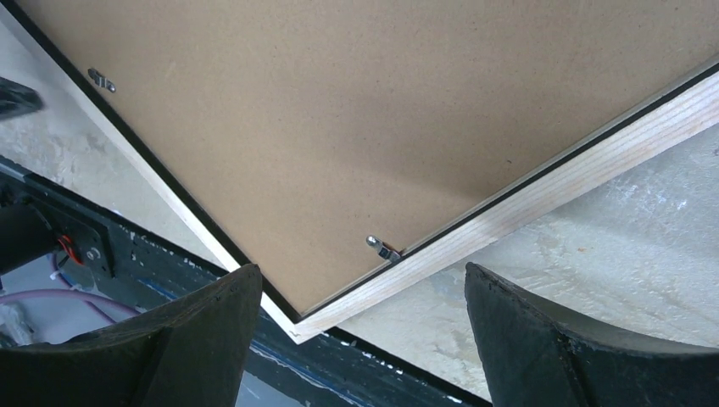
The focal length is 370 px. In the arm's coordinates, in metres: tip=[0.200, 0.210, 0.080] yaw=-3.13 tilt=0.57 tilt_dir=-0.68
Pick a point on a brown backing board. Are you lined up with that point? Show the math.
Brown backing board: at (340, 118)
Going straight down, the gripper lands at: (414, 210)
Error right in the image ≈ -0.043 m
Error up in the image ≈ 0.045 m
Image right, in the arm's axes = (cos(yaw), sin(yaw)) = (cos(-3.13), sin(-3.13)) = (-1.000, -0.012)
Image up, in the arm's axes = (-sin(yaw), cos(yaw)) = (0.012, -1.000)
Move = error right × image right + error up × image up = -0.043 × (-1.000, -0.012) + 0.045 × (0.012, -1.000) = (0.044, -0.044) m
Goal = tip + move = (0.200, 0.210) + (0.044, -0.044) = (0.244, 0.166) m
Length of the move = √(0.044² + (-0.044)²) = 0.062 m
Lined up (within 0.02 m)? 0.062 ≥ 0.02, so no
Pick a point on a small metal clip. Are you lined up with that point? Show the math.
Small metal clip: at (387, 253)
Going straight down, the gripper lands at: (414, 210)
Error right in the image ≈ -0.012 m
Error up in the image ≈ -0.030 m
Image right, in the arm's axes = (cos(yaw), sin(yaw)) = (cos(-3.13), sin(-3.13)) = (-1.000, -0.012)
Image up, in the arm's axes = (-sin(yaw), cos(yaw)) = (0.012, -1.000)
Move = error right × image right + error up × image up = -0.012 × (-1.000, -0.012) + (-0.030) × (0.012, -1.000) = (0.012, 0.030) m
Goal = tip + move = (0.200, 0.210) + (0.012, 0.030) = (0.212, 0.240) m
Length of the move = √(0.012² + 0.030²) = 0.032 m
Lined up (within 0.02 m)? 0.032 ≥ 0.02, so no
